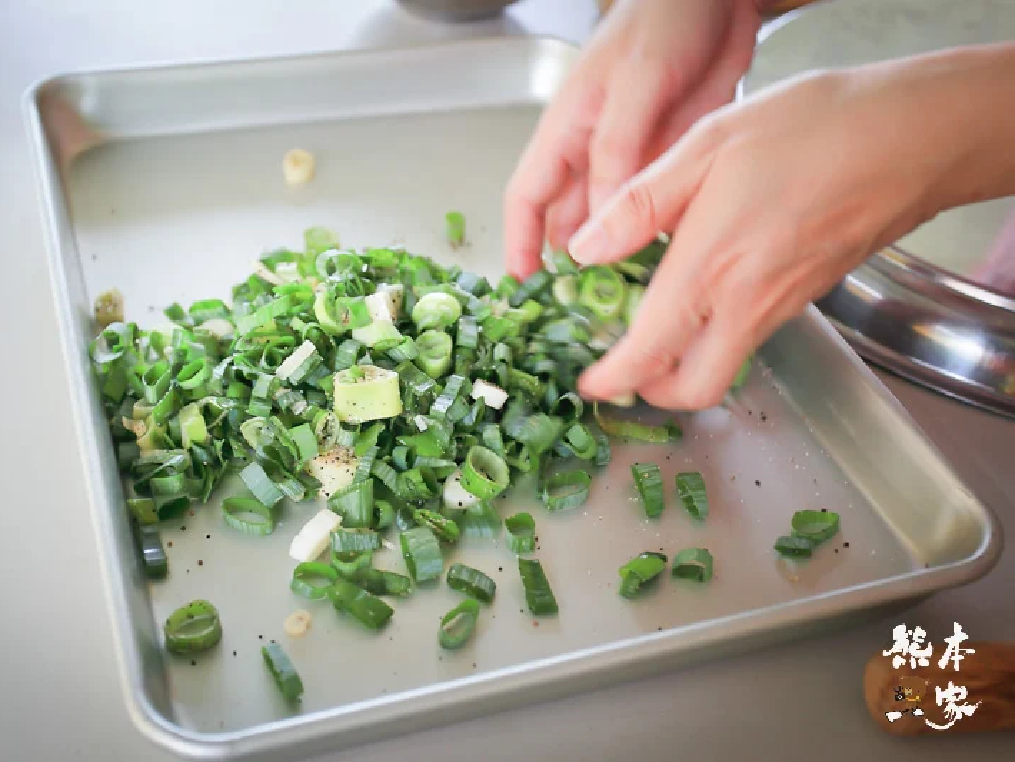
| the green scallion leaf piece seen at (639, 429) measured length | 0.027 m. |
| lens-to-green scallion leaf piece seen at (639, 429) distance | 0.444 m. |
